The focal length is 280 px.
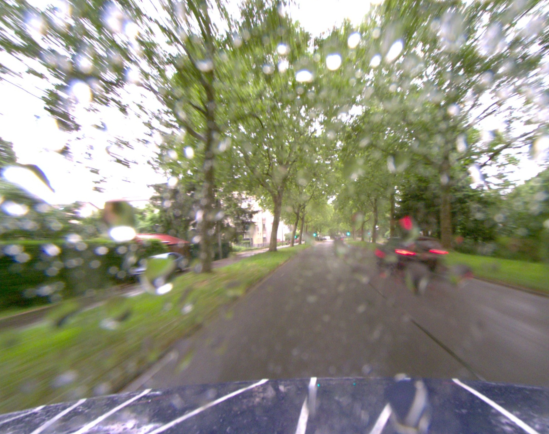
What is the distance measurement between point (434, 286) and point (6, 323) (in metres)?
13.6

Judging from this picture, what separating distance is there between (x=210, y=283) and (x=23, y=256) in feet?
23.7

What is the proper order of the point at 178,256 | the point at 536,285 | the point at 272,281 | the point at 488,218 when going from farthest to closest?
the point at 488,218 > the point at 178,256 > the point at 272,281 > the point at 536,285

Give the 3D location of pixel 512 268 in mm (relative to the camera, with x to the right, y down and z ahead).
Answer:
(9441, 1992, 9544)

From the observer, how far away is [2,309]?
36.1 feet

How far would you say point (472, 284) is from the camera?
7756 mm

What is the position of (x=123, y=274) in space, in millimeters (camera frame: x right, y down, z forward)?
(-8183, 3273, 16564)

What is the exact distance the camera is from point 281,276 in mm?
11917

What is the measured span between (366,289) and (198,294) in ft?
16.1

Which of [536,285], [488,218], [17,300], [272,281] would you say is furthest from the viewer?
[488,218]

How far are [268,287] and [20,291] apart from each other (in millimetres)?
9147

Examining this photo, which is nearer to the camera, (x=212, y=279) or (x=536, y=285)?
(x=536, y=285)

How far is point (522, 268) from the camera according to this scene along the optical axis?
9.40 metres

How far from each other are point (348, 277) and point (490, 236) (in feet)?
63.9

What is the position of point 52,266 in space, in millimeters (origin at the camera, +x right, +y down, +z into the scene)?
(-8800, 2070, 12535)

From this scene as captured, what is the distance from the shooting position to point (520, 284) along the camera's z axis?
678cm

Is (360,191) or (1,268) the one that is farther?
(360,191)

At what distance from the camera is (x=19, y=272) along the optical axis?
11393 mm

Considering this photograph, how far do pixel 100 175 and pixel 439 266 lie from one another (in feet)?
43.6

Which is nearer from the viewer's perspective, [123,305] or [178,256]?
[123,305]

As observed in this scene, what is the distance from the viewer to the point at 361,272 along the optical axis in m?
11.7

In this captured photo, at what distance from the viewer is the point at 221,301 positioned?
6.85 m

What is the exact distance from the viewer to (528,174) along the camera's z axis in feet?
63.1
